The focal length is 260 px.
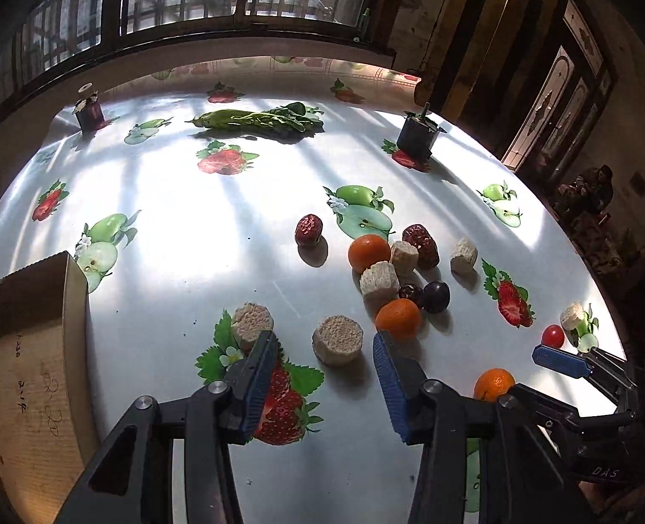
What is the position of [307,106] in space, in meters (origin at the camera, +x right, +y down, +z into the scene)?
(-0.029, -0.285, 0.417)

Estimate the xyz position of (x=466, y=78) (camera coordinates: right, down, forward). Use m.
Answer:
(0.688, -0.895, 0.876)

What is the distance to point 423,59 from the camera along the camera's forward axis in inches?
39.27

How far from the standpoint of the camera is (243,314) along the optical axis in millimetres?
152

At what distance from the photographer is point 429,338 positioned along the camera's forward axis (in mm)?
184

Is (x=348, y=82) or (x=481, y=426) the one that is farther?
(x=348, y=82)

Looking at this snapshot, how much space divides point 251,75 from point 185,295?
48.2cm

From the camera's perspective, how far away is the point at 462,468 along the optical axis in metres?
0.039

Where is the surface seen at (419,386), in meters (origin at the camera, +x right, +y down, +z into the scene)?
(0.031, 0.040, 0.072)

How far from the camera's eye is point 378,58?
975 millimetres

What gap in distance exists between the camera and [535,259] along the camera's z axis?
0.280 m

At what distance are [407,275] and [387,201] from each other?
4.02 inches

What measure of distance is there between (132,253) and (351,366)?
7.77 inches

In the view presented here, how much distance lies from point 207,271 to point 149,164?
19.2 centimetres

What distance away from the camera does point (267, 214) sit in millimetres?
229

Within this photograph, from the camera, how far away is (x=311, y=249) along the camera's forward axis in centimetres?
21.3

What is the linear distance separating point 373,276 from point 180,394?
152 mm

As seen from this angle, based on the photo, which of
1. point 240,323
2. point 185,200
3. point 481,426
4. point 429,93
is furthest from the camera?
point 429,93

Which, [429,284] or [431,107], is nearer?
[429,284]

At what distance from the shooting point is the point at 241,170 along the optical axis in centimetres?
26.4

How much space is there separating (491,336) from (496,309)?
3.4cm

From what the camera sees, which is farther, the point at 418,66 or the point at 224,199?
the point at 418,66

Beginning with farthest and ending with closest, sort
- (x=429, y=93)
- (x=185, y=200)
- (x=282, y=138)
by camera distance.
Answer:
(x=429, y=93) → (x=282, y=138) → (x=185, y=200)
